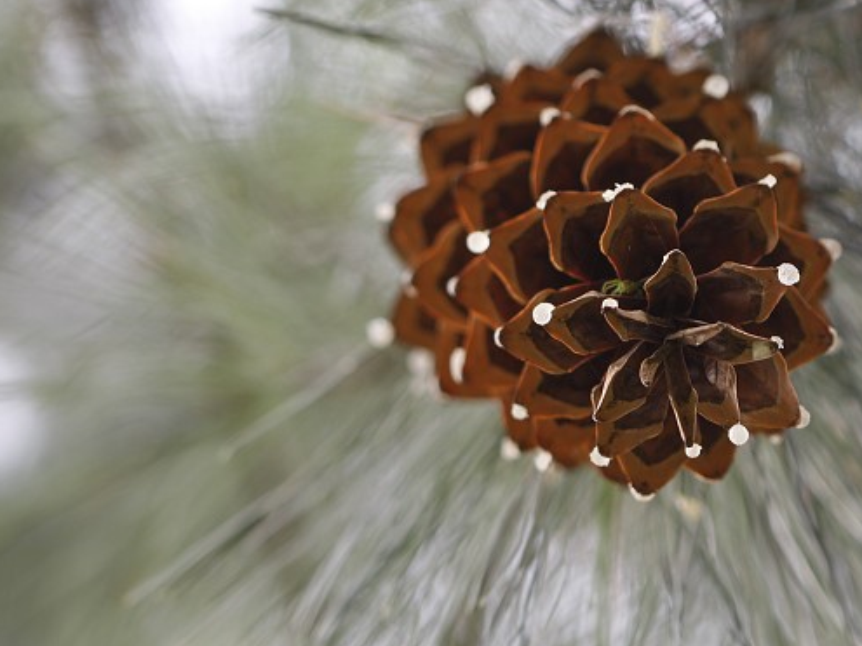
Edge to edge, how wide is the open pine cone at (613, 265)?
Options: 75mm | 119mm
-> 75mm
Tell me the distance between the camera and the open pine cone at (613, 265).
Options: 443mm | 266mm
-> 266mm
